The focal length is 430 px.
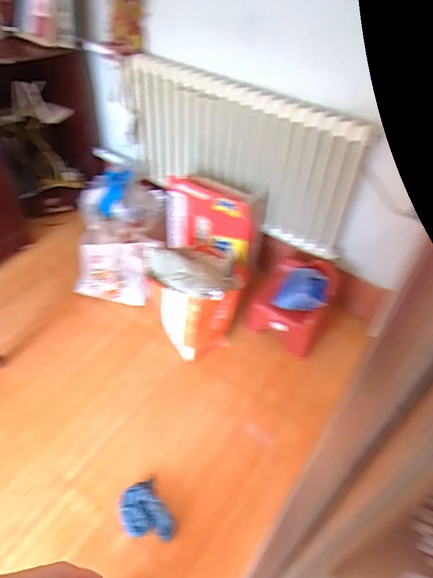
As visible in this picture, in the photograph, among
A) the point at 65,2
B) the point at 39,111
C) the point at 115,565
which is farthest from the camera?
the point at 39,111

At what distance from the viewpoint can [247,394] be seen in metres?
1.520

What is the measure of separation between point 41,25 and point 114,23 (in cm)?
29.9

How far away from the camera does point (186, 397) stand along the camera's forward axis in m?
1.526

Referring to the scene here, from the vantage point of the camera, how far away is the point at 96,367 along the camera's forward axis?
1622mm

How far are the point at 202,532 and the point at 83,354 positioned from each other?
77.6 cm

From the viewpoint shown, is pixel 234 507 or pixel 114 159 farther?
pixel 114 159

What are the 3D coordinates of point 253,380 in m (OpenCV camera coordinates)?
(0.133, 0.330, 1.545)

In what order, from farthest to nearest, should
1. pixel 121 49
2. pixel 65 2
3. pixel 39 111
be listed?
pixel 39 111
pixel 121 49
pixel 65 2

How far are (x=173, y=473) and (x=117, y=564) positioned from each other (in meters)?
0.287

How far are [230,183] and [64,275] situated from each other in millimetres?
833

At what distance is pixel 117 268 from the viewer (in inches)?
65.66

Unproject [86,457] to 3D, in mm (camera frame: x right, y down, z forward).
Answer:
(-425, 548, 1394)

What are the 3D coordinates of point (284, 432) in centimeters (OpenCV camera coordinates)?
(22.7, 47.8, 142.1)

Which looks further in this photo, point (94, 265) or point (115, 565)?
point (94, 265)

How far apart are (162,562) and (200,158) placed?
1.336 metres

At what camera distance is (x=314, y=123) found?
1.303 metres

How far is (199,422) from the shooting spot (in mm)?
1475

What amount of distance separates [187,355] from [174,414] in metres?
0.217

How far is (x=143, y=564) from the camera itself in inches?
47.02

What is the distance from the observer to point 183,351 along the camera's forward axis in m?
1.596

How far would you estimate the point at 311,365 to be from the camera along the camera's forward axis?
152.9 cm
